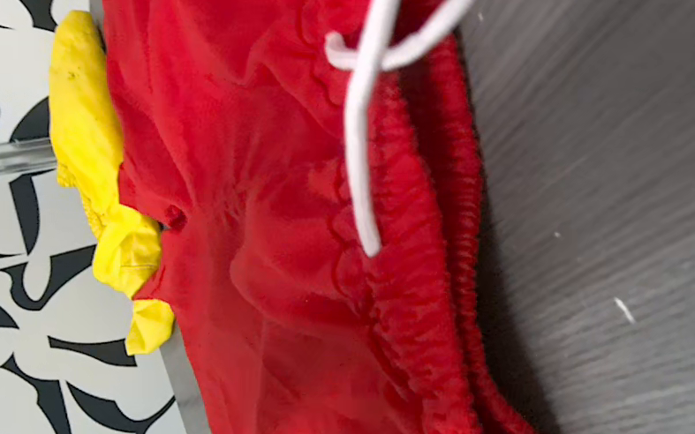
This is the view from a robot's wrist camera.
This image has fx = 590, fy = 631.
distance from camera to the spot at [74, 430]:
87.7 centimeters
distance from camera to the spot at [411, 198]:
16.7 centimeters
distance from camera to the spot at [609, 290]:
13.5 centimeters
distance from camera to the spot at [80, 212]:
97.5 centimeters
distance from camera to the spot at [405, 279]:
17.2 centimeters
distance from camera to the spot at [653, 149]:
11.5 centimeters
